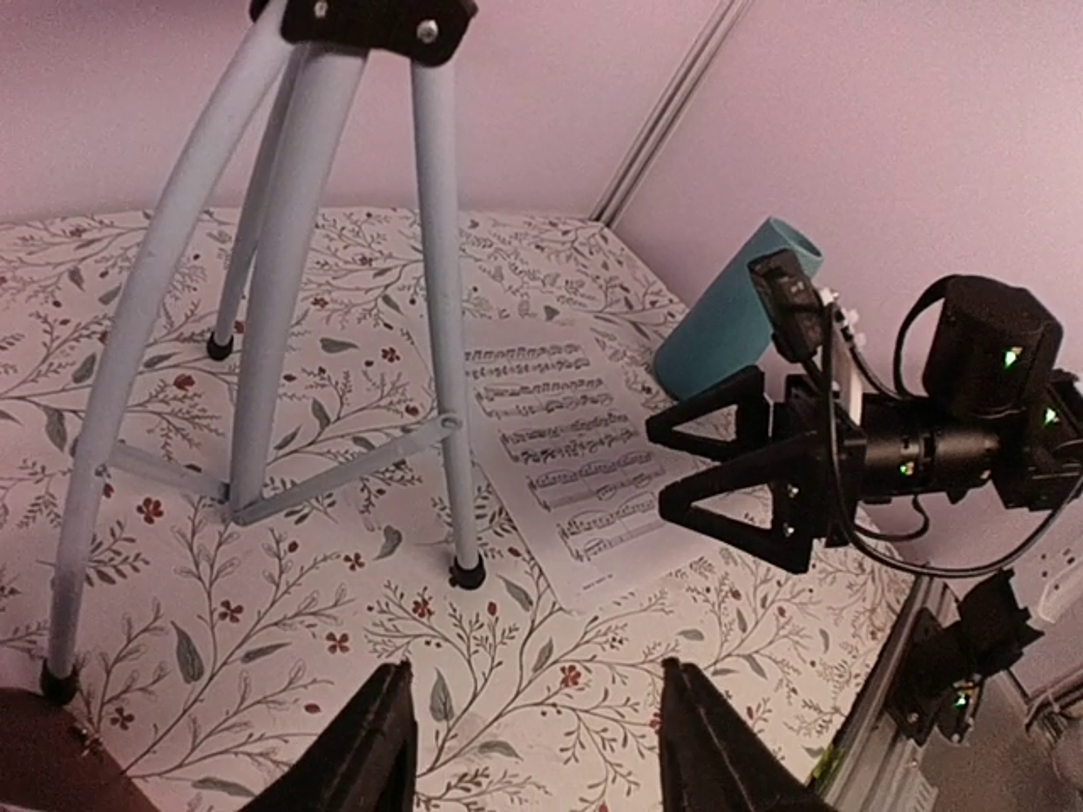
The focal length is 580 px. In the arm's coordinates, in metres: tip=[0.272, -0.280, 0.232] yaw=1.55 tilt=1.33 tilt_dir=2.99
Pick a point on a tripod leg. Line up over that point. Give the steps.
Tripod leg: pixel (434, 83)
Going straight down, the gripper lands at: (333, 807)
Gap right in the image: about -0.059 m (as if seen from straight overhead; perspective puts the point's pixel right of the landing spot)
Gap up in the image: about 0.132 m
Image right, in the arm's axes = (cos(yaw), sin(yaw)) = (cos(1.55), sin(1.55)) = (0.021, 1.000)
Image up, in the arm's axes = (-sin(yaw), cos(yaw)) = (-1.000, 0.021)
Move = gap right * image right + gap up * image up = -0.059 * (0.021, 1.000) + 0.132 * (-1.000, 0.021) = (-0.133, -0.056) m
Target = tip + move = (0.272, -0.280) + (-0.133, -0.056) = (0.139, -0.336) m
Length of the move = sqrt((-0.133)^2 + (-0.056)^2) = 0.144 m
Already lined up (within 0.02 m)? 0.144 >= 0.02, so no
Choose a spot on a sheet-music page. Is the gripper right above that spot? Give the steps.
Sheet-music page: pixel (566, 455)
Going straight down, the gripper lands at: (333, 807)
Gap right in the image: about 0.135 m
Gap up in the image: about 0.295 m
Image right, in the arm's axes = (cos(yaw), sin(yaw)) = (cos(1.55), sin(1.55)) = (0.021, 1.000)
Image up, in the arm's axes = (-sin(yaw), cos(yaw)) = (-1.000, 0.021)
Move = gap right * image right + gap up * image up = 0.135 * (0.021, 1.000) + 0.295 * (-1.000, 0.021) = (-0.292, 0.141) m
Target = tip + move = (0.272, -0.280) + (-0.292, 0.141) = (-0.020, -0.139) m
Length of the move = sqrt((-0.292)^2 + 0.141^2) = 0.324 m
Lined up (within 0.02 m)? 0.324 >= 0.02, so no
